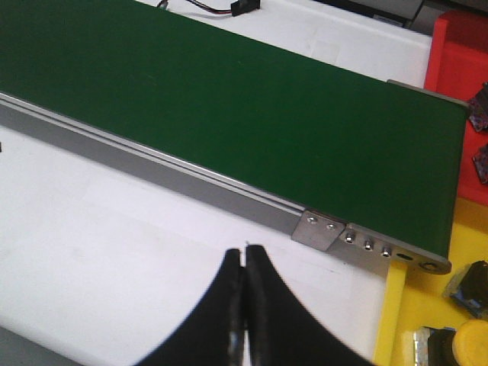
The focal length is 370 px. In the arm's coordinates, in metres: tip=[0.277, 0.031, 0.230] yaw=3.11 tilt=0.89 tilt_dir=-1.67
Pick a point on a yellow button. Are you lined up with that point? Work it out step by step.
Yellow button: pixel (470, 343)
Where the gripper would land, going straight down: (230, 349)
Offset right in the image ≈ 0.151 m
Offset up in the image ≈ -0.004 m
Image right, in the arm's axes = (cos(yaw), sin(yaw)) = (cos(3.11), sin(3.11)) = (-1.000, 0.032)
Image up, in the arm's axes = (-sin(yaw), cos(yaw)) = (-0.032, -1.000)
Move = offset right × image right + offset up × image up = 0.151 × (-1.000, 0.032) + (-0.004) × (-0.032, -1.000) = (-0.151, 0.009) m
Goal = tip + move = (0.277, 0.031) + (-0.151, 0.009) = (0.126, 0.040) m
Length of the move = √((-0.151)² + 0.009²) = 0.151 m
Lined up (within 0.02 m)? 0.151 ≥ 0.02, so no
